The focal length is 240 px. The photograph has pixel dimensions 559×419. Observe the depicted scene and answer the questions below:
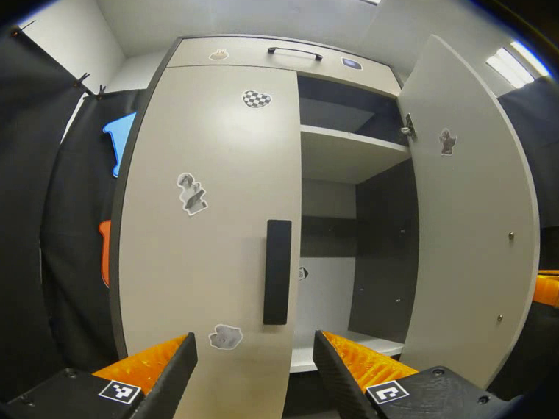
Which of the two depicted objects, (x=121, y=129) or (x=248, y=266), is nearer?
(x=248, y=266)

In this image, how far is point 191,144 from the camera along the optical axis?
0.297m

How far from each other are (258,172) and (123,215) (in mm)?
190

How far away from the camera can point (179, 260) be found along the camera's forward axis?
26.4 cm

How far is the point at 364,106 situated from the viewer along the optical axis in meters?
0.472

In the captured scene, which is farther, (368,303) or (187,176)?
(368,303)

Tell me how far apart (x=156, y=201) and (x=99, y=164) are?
0.602 metres

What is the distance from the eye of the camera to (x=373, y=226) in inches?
21.94

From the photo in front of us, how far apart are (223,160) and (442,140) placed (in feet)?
1.121

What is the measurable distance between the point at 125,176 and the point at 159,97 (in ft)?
0.524

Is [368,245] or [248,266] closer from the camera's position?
[248,266]

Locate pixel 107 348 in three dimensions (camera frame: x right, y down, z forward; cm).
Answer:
(-53.4, 47.4, 45.7)

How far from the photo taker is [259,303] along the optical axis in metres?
0.273

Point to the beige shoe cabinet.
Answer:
(264,48)

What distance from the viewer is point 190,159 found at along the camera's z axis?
29.2 cm

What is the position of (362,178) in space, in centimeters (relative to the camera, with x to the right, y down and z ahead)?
(22.1, -9.7, 59.3)

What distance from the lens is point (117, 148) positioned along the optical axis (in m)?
0.661

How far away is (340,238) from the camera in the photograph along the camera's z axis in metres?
0.628
